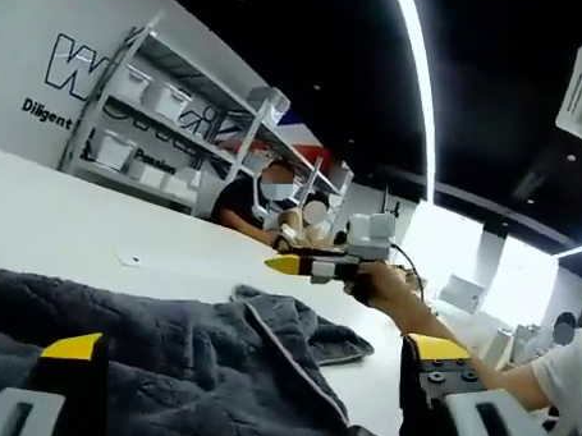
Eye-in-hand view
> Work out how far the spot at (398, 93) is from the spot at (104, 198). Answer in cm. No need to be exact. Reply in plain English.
335 cm or so.
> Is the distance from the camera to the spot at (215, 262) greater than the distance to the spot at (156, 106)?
No
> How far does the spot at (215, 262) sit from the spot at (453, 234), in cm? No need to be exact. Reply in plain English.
That's roughly 671 cm.
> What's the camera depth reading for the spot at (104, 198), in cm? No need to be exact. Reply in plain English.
Its depth is about 62 cm.
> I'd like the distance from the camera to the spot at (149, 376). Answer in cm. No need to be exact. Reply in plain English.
Looks like 13 cm.
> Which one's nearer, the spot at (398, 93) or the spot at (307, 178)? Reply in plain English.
The spot at (398, 93) is the nearer one.
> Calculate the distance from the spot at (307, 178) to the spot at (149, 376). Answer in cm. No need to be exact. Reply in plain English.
Roughly 458 cm.
